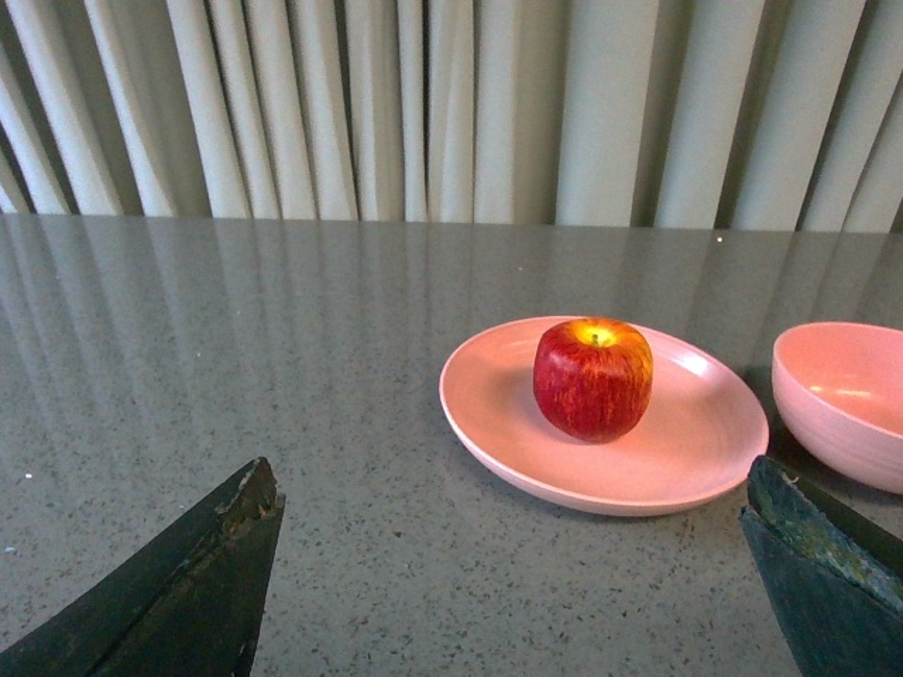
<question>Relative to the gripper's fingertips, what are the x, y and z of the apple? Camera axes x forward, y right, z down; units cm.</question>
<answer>(20.2, 6.8, -1.4)</answer>
